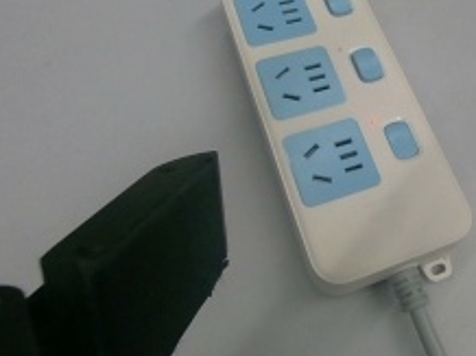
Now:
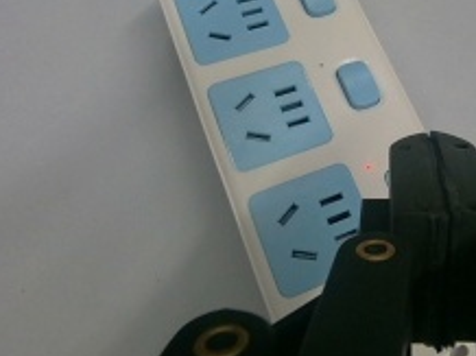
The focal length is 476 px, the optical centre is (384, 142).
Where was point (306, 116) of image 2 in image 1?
[327, 85]
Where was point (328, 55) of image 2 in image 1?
[345, 43]
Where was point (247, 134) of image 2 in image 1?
[284, 95]
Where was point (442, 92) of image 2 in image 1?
[434, 79]
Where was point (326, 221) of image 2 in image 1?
[339, 157]
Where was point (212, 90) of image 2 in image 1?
[259, 64]
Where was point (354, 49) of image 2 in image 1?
[365, 39]
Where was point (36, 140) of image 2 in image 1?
[126, 102]
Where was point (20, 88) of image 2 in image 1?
[116, 65]
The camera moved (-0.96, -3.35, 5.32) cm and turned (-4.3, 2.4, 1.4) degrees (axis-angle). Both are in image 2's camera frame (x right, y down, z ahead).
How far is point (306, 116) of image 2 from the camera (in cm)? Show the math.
Same point in image 1: (327, 85)
Lens distortion: small
Corrected for the turn = (327, 85) rotated by (4.3, -2.4, -1.4) degrees = (304, 50)
Disparity in y = 50 - 116 = -66 px
Pixels from centre = 50 - 142 = -92 px
Depth = (focal length * move down - pixels from centre * move ahead) / disparity = (476 * (-3.35) - (-92) * 5.32) / (-66) = (-1594.6 - (-489.44)) / (-66) = -1105.16 / (-66) = 16.7 cm
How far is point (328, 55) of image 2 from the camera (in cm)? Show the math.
Same point in image 1: (345, 43)
Lens distortion: small
Corrected for the turn = (345, 43) rotated by (4.3, -2.4, -1.4) degrees = (321, 6)
Disparity in y = 6 - 55 = -49 px
Pixels from centre = 6 - 142 = -136 px
Depth = (focal length * move down - pixels from centre * move ahead) / disparity = (476 * (-3.35) - (-136) * 5.32) / (-49) = (-1594.6 - (-723.52)) / (-49) = -871.08 / (-49) = 17.8 cm
